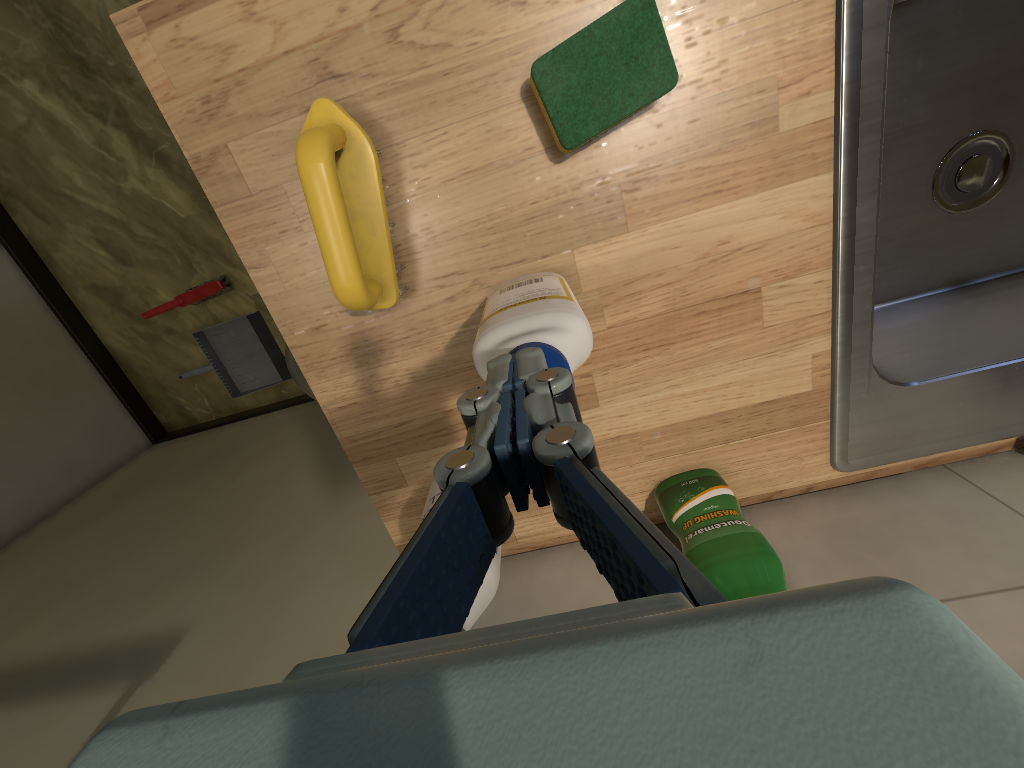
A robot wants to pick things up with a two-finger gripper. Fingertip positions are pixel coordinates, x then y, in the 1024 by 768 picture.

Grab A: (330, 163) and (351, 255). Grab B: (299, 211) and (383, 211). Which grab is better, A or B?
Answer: B

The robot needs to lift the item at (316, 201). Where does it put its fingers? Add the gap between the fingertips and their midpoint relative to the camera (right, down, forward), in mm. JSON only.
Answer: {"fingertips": [[307, 254], [393, 231]], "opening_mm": 74, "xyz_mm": [-130, -113, 337]}

